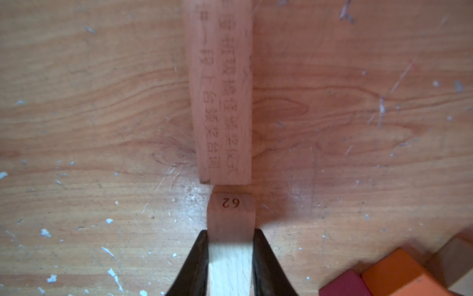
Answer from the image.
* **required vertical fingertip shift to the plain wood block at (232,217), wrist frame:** 2 centimeters up.
